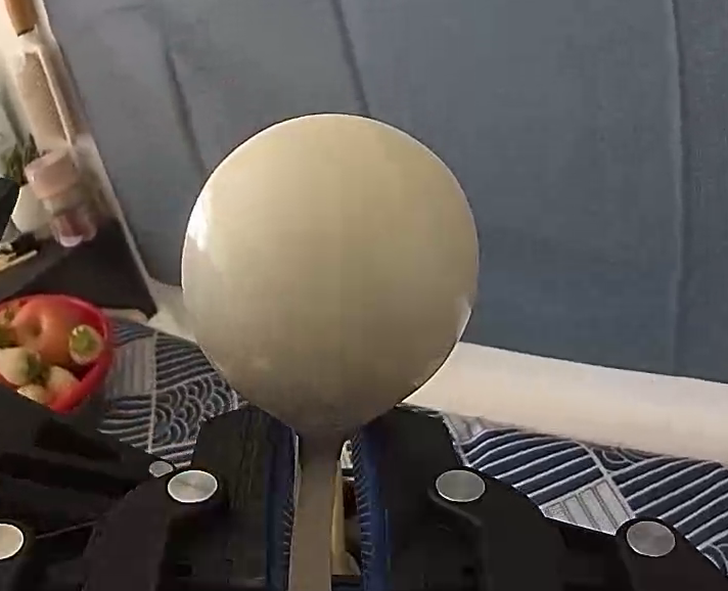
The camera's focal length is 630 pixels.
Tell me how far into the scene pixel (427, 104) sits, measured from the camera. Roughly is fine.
Looks like 15 in.
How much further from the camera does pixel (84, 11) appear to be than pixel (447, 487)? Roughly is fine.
Looks like 17 in.
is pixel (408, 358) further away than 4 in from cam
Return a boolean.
false
